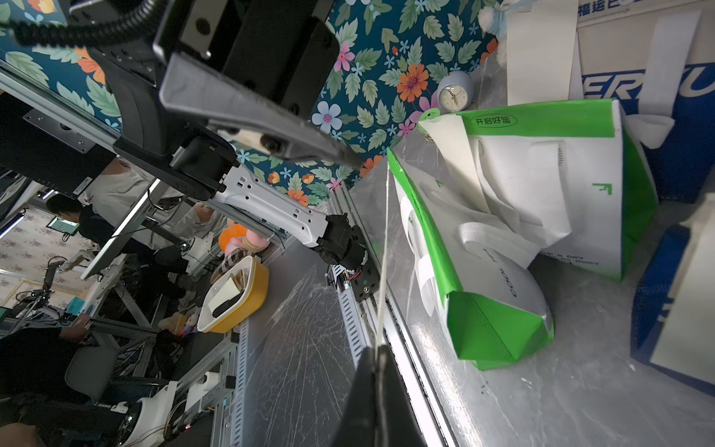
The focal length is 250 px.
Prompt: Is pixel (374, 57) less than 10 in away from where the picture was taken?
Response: No

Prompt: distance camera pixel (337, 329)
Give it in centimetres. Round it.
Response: 57 cm

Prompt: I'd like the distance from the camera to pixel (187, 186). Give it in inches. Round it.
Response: 15 in

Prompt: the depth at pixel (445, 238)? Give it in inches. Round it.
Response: 9 in

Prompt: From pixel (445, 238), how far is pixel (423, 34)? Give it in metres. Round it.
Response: 0.65 m

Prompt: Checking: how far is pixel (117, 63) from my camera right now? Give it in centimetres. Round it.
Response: 19 cm

